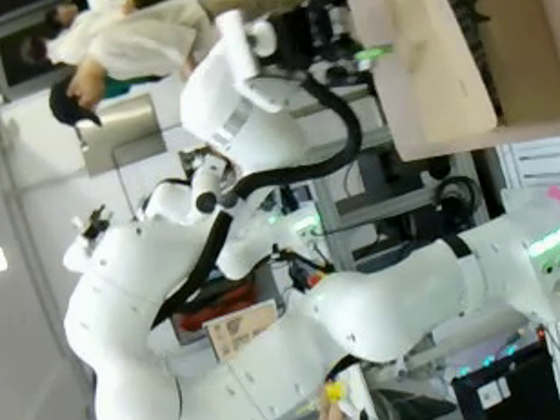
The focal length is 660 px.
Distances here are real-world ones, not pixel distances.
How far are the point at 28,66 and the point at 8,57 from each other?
0.242 meters

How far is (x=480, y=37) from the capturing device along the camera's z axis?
632mm

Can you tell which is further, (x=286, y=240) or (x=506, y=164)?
(x=286, y=240)

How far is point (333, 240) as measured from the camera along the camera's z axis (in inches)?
97.47

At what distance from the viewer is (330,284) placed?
90.7 centimetres

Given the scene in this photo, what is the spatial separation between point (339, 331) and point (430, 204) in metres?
1.804

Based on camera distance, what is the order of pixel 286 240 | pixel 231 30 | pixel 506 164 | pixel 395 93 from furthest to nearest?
pixel 286 240 > pixel 506 164 > pixel 395 93 > pixel 231 30

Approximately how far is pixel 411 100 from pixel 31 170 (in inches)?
239.34

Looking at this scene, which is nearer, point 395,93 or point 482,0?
point 482,0

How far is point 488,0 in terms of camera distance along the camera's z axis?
605 mm

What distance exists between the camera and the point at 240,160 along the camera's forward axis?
2.941ft

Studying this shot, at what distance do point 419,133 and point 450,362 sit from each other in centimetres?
193.7

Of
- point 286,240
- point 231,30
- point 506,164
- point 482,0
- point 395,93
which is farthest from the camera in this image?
point 286,240

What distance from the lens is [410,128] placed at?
84.1 cm

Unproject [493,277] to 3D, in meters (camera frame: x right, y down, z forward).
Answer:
(0.301, 0.093, 0.898)

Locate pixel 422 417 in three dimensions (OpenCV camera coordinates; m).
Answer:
(0.616, 0.912, 2.766)

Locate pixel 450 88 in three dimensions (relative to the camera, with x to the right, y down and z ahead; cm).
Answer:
(18.0, -13.4, 69.3)

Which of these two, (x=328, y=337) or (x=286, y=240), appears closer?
(x=328, y=337)

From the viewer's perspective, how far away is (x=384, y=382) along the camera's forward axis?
2521 mm

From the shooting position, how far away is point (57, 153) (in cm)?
636.4

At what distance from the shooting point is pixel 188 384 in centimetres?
85.1

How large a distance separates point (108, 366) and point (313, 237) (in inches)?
67.83

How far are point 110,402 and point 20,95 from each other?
613.6cm
